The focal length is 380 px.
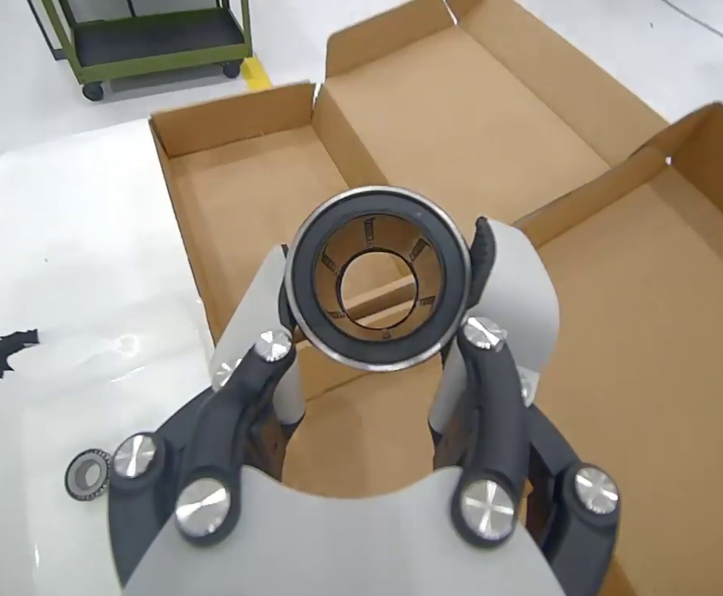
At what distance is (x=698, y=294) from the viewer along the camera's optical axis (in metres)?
0.26

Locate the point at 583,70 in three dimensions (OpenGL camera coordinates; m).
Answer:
(0.234, 0.238, -0.360)

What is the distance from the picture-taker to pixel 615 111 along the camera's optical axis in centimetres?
34.3

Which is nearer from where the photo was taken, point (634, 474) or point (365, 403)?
point (634, 474)

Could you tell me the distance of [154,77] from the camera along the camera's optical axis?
1.38 meters

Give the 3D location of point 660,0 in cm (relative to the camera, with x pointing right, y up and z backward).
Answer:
(196.2, 192.1, -207.0)

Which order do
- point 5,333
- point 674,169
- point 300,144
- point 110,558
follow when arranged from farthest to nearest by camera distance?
point 300,144
point 5,333
point 110,558
point 674,169

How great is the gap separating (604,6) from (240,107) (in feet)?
8.71

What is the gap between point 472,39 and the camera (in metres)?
0.43

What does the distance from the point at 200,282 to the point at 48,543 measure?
0.23m

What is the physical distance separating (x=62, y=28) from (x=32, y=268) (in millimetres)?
1239

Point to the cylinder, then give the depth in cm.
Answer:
(446, 266), 10.7 cm

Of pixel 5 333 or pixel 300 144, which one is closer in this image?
pixel 5 333

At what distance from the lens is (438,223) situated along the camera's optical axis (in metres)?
0.11

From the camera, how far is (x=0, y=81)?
128.7cm

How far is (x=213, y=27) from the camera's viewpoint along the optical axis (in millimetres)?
1339

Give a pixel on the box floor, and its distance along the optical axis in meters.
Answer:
[660, 360], 0.264 meters

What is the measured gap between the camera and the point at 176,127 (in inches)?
17.09

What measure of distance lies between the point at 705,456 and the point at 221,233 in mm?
463
